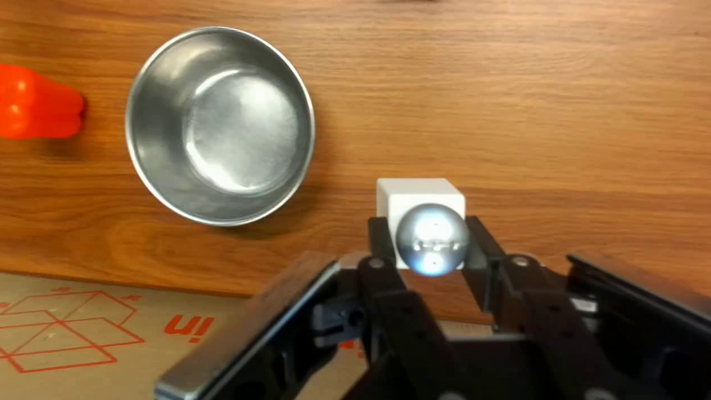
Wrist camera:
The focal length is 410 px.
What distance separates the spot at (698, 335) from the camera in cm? 9.4
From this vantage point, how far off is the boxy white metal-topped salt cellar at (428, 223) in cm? 15.1
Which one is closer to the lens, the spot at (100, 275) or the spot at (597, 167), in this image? spot at (597, 167)
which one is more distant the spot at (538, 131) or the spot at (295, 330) spot at (538, 131)
